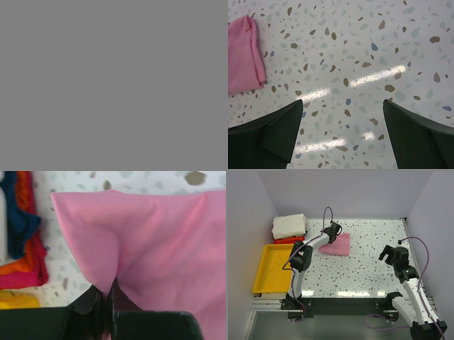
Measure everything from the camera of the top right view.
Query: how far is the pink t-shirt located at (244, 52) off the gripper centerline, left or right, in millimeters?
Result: left by 291 mm
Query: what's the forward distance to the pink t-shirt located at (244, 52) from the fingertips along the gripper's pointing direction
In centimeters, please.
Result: 25.0 cm
